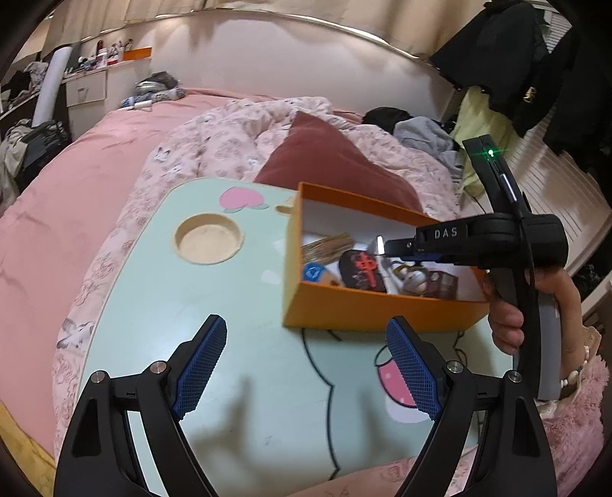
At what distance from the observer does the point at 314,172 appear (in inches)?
13.75

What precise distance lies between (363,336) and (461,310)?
0.106 metres

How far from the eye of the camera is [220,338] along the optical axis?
110mm

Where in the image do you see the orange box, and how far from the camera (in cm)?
(375,312), 18.6 cm

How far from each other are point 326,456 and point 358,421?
0.134 feet

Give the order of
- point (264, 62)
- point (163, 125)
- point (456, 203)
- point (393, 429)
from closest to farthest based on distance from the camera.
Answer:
point (393, 429)
point (163, 125)
point (456, 203)
point (264, 62)

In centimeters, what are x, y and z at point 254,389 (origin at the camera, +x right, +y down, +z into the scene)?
(-3.9, 10.1, 15.7)

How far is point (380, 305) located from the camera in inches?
7.01

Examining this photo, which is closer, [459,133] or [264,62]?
[459,133]

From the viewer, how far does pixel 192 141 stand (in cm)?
62.7

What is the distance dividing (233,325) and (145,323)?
0.080 metres

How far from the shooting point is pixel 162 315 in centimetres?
17.3

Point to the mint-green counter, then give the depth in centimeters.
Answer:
[161,291], 18.7 centimeters

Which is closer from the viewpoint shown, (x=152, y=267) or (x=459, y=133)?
(x=152, y=267)

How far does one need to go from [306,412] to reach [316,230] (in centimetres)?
20.1

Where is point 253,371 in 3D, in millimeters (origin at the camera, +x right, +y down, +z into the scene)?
(-40, 90, 167)

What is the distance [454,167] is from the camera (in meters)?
0.921

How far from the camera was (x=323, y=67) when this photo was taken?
102.6 cm

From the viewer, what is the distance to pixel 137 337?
0.500ft
